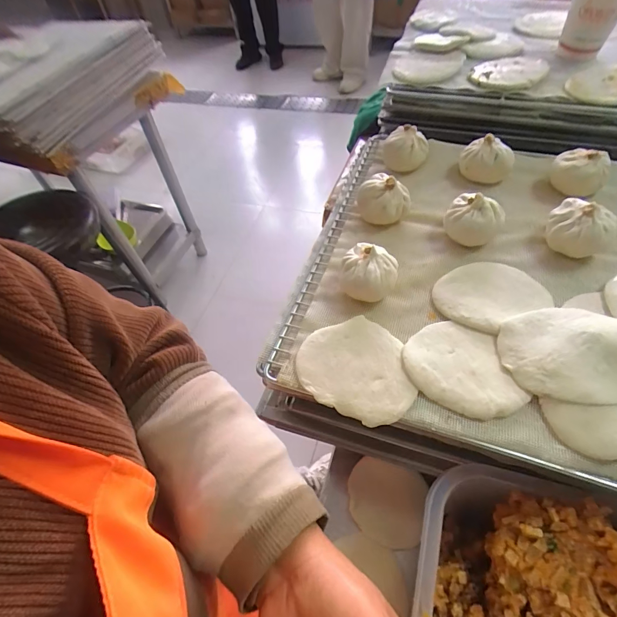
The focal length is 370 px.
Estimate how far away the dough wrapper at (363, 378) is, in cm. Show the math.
Edge pixels: (303, 341), (413, 402)
True size ≈ 10.8 cm
Apparent size = sqrt((413 - 303)^2 + (402 - 341)^2) = 126 px
Depth = focal length * true size / apparent size = 370 * 10.8 / 126 = 31.7 cm
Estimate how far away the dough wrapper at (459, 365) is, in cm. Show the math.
Edge pixels: (430, 324), (490, 420)
True size ≈ 9.5 cm
Apparent size = sqrt((490 - 430)^2 + (420 - 324)^2) = 113 px
Depth = focal length * true size / apparent size = 370 * 9.5 / 113 = 31.1 cm
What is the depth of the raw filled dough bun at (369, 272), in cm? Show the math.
Edge pixels: (369, 243), (369, 302)
True size ≈ 5.8 cm
Apparent size = 302 - 243 = 59 px
Depth = focal length * true size / apparent size = 370 * 5.8 / 59 = 36.4 cm
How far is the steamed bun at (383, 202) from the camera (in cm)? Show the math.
Edge pixels: (356, 199), (410, 199)
True size ≈ 6.1 cm
Apparent size = 410 - 356 = 54 px
Depth = focal length * true size / apparent size = 370 * 6.1 / 54 = 41.8 cm
